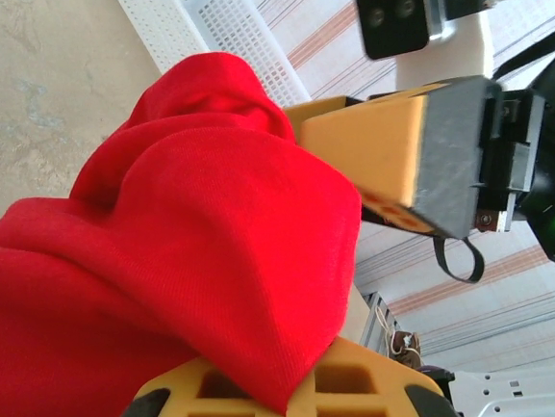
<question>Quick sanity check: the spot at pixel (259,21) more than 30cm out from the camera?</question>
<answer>Yes.</answer>
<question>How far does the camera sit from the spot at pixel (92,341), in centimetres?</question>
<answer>9.3</answer>
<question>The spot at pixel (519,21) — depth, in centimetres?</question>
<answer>55.4</answer>
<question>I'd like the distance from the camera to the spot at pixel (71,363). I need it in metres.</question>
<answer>0.096</answer>
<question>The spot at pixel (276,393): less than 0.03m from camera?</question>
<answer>No.</answer>
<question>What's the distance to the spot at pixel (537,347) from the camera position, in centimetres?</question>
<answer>68.7</answer>
